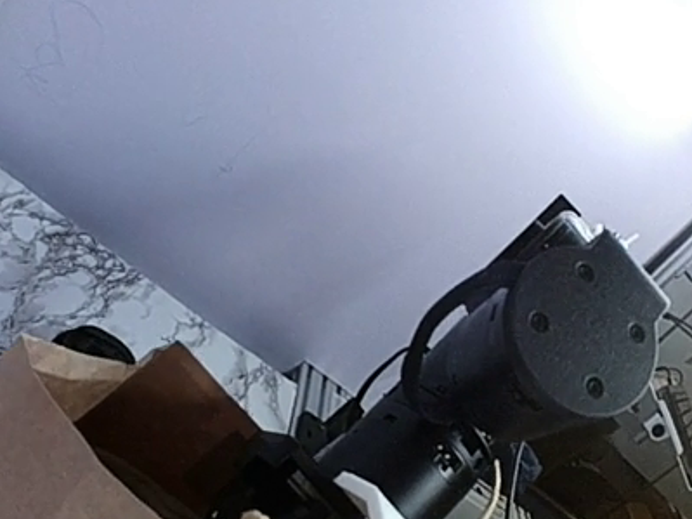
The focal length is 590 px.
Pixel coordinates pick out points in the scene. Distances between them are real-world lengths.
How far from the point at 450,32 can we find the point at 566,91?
17.2cm

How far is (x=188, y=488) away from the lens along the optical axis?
24.7 centimetres

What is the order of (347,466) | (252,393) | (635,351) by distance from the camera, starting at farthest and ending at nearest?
1. (252,393)
2. (347,466)
3. (635,351)

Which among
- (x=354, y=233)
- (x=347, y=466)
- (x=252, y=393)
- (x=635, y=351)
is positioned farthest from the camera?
(x=354, y=233)

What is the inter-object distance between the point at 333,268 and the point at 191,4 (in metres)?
0.42

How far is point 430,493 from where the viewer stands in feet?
0.71

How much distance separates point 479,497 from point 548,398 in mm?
921

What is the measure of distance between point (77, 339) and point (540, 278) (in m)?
0.39

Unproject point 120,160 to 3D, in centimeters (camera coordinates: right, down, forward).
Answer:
(-32.2, -14.6, 79.4)

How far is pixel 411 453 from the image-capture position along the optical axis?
21.8 centimetres

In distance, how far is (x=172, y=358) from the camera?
24.2cm

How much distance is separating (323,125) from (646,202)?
0.47 metres

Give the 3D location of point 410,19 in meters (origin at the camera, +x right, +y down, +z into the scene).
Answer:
(0.084, -0.303, 0.702)

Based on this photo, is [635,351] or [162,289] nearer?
[635,351]

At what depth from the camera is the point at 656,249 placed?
80.2cm

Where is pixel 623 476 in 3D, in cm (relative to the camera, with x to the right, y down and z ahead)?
(169.7, 126.5, 310.4)

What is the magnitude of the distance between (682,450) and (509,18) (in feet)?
1.98

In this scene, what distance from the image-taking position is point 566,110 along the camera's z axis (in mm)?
734

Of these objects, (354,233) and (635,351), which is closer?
(635,351)

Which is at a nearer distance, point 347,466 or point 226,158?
point 347,466

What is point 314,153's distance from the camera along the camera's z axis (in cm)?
77.9

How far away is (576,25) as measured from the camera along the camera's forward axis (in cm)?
68.8

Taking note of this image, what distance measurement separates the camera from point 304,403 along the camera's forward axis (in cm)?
83.5
